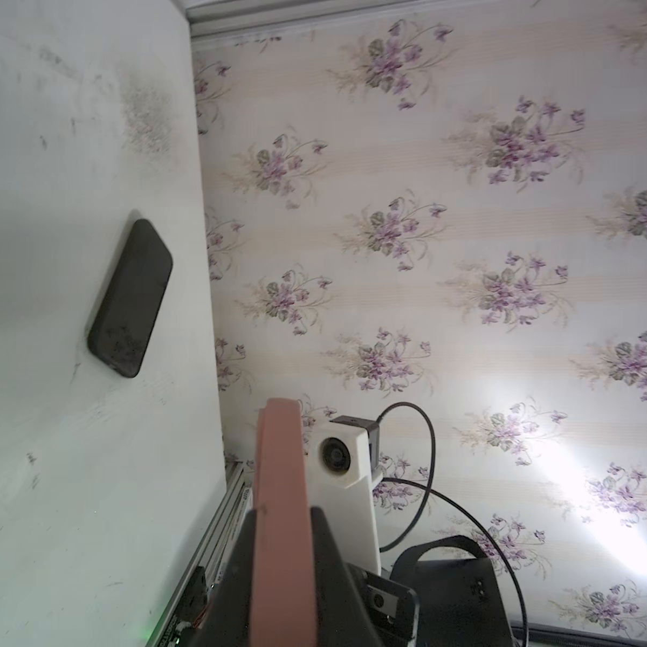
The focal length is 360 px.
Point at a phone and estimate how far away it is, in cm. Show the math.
Pixel: (125, 319)
Endpoints: (109, 366), (155, 229)
Size in the image = √((155 - 109)² + (366 - 229)²) = 145 px
Physical size ≈ 15.3 cm
Depth = focal length · physical size / size in the image = 360 · 15.3 / 145 = 38.0 cm
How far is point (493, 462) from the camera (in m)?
0.66
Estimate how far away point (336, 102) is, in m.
0.59
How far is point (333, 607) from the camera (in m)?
0.06
